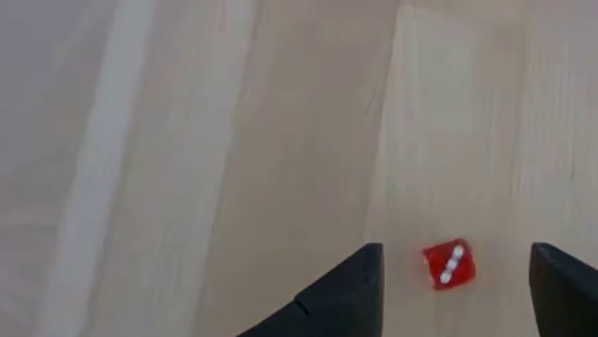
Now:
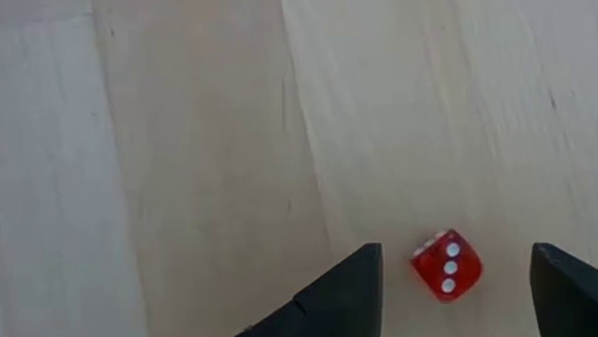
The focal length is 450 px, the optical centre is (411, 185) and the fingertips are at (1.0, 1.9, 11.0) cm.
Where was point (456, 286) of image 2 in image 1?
[451, 279]
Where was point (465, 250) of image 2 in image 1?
[466, 255]
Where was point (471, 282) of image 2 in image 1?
[465, 278]
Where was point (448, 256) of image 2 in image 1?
[452, 257]
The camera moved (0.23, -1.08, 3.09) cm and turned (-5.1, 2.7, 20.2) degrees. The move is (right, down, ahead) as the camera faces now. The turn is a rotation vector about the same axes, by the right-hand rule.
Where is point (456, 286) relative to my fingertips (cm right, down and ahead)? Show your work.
In image 1: (451, 279)
Lens distortion: small
Without the rotation = (451, 279) rotated by (5.1, -2.7, -20.2) degrees = (452, 223)
Parallax in y = 223 − 286 = -63 px
Pixels from centre = 223 − 185 = 38 px
Depth = (focal length × move down − pixels from centre × move ahead) / parallax = (450 × (-1.08) − 38 × 3.09) / (-63) = (-486 − 117.42) / (-63) = -603.42 / (-63) = 9.6 cm
Right of the camera = (x − centre x) × depth / focal length = (456 − 411) × 9.6 / 450 = 1.0 cm
Down from the camera = (y − centre y) × depth / focal length = (286 − 185) × 9.6 / 450 = 2.2 cm
Offset = (right, down, depth) − fingertips = (1.0, 2.2, 9.6) − (1.0, 1.9, 11.0) = (0.0, 0.3, -1.4) cm
Between the fingers? yes
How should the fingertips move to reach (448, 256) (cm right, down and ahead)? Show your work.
In image 1: (452, 257)
Lens distortion: small
Without the rotation = (452, 257) rotated by (5.1, -2.7, -20.2) degrees = (446, 202)
Parallax in y = 202 − 256 = -54 px
Pixels from centre = 202 − 185 = 17 px
Depth = (focal length × move down − pixels from centre × move ahead) / parallax = (450 × (-1.08) − 17 × 3.09) / (-54) = (-486 − 52.53) / (-54) = -538.53 / (-54) = 10.0 cm
Right of the camera = (x − centre x) × depth / focal length = (448 − 411) × 10.0 / 450 = 0.8 cm
Down from the camera = (y − centre y) × depth / focal length = (256 − 185) × 10.0 / 450 = 1.6 cm
Offset = (right, down, depth) − fingertips = (0.8, 1.6, 10.0) − (1.0, 1.9, 11.0) = (-0.2, -0.3, -1.0) cm
Between the fingers? yes
